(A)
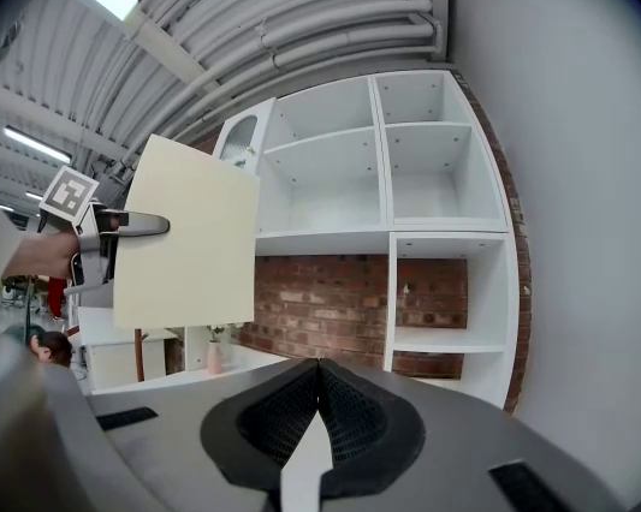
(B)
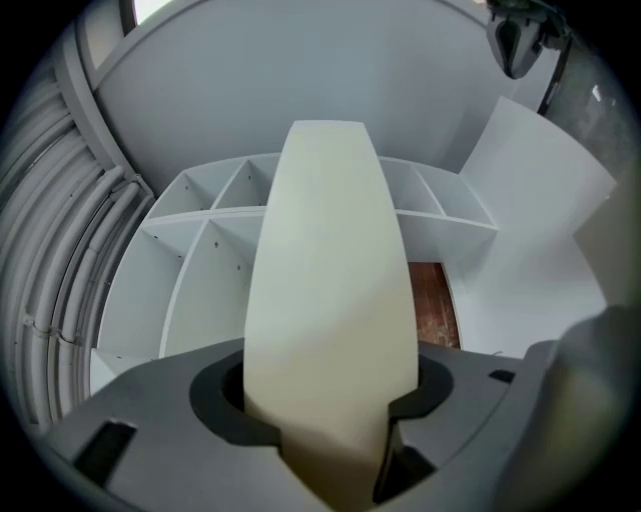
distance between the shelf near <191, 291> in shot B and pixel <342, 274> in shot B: 0.33m
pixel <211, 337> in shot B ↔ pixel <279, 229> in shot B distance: 0.38m
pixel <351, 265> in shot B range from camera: 0.07m
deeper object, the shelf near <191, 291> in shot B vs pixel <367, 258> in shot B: the shelf near <191, 291> in shot B
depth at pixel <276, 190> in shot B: 0.09m
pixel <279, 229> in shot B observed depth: 0.08m
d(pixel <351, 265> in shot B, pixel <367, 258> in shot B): 0.01m
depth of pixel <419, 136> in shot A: 0.46m
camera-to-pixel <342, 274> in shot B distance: 0.07m
